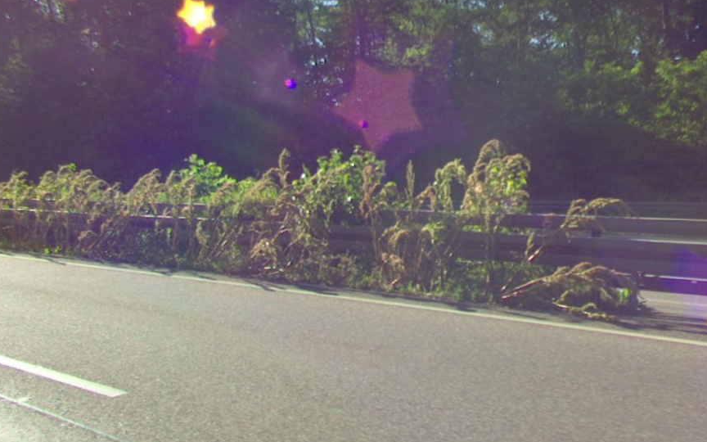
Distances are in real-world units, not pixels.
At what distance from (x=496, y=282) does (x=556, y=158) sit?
1084 inches

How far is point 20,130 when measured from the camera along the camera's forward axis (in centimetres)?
5649

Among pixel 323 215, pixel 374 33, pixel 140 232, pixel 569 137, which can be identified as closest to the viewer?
pixel 323 215

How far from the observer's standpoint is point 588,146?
127ft

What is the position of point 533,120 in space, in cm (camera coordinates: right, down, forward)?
(800, -428, 3529)

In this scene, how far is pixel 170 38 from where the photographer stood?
2069 inches

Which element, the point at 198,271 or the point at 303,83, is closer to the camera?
the point at 198,271

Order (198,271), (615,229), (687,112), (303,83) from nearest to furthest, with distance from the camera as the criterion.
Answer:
(615,229)
(198,271)
(687,112)
(303,83)

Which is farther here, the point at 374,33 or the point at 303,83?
the point at 374,33

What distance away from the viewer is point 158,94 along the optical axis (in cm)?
4877

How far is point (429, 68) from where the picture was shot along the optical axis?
1551 inches

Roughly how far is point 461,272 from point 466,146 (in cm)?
2740

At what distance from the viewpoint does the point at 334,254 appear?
1238cm

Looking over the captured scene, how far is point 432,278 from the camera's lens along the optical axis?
31.4 feet

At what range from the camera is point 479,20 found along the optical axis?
3586cm

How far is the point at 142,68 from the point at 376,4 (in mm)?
19023

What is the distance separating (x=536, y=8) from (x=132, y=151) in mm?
25809

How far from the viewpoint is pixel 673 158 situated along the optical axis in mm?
38032

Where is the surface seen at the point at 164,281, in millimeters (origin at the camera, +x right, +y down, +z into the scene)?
(-2440, 758, 11140)

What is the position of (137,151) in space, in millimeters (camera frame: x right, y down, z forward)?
(-12995, -4169, 51203)

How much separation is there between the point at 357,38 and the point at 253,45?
13.0 metres

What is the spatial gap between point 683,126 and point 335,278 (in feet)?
91.4

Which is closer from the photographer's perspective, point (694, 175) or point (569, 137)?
point (694, 175)
